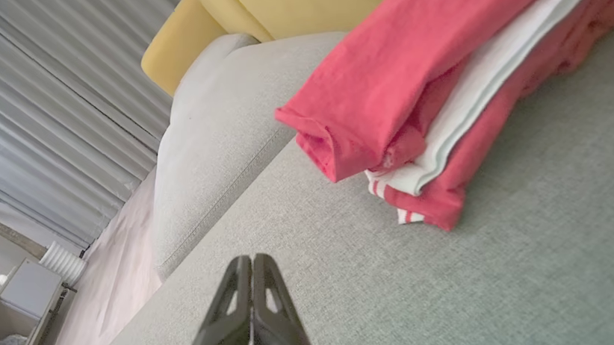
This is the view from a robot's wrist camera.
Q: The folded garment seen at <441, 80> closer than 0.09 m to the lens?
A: no
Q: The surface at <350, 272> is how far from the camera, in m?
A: 0.204
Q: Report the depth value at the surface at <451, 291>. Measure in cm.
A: 16.1
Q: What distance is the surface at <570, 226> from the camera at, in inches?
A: 6.0
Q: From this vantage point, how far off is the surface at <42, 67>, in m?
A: 3.090
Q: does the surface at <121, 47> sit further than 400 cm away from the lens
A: no
